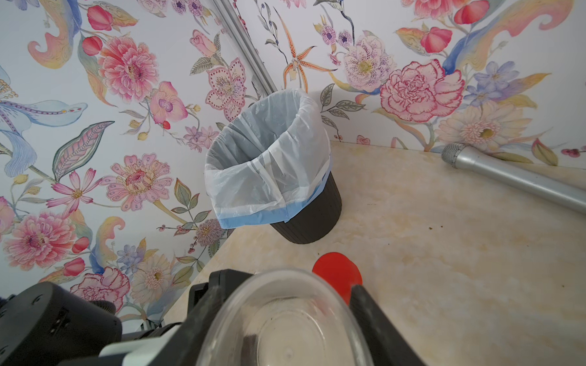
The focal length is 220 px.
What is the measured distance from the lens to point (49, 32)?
1.352 ft

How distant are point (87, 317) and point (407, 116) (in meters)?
0.58

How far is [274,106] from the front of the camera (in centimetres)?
51.2

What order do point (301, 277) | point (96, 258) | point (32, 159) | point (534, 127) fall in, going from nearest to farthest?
point (301, 277) → point (534, 127) → point (32, 159) → point (96, 258)

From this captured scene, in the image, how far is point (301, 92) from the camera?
424 mm

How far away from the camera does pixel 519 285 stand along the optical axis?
0.33 m

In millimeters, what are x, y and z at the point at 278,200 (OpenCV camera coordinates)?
(-28, 28, 395)

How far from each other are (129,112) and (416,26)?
2.085ft

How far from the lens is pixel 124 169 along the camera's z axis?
0.54m

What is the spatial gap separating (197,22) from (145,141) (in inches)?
13.06

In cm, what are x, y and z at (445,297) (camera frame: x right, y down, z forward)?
(23.5, 16.6, 35.5)

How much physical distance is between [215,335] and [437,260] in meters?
0.43

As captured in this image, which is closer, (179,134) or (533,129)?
(533,129)

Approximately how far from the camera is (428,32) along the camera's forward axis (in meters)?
0.37

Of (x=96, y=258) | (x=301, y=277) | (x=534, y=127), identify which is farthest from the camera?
(x=96, y=258)

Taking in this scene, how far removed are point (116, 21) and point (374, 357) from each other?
703 mm

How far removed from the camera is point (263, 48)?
637mm

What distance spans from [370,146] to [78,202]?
0.76 meters

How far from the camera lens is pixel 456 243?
393mm

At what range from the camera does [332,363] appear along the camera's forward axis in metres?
0.09

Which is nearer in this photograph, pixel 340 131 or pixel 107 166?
pixel 107 166

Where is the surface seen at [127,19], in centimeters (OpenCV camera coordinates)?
(-38.3, -35.1, 48.4)

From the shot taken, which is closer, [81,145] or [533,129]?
[533,129]
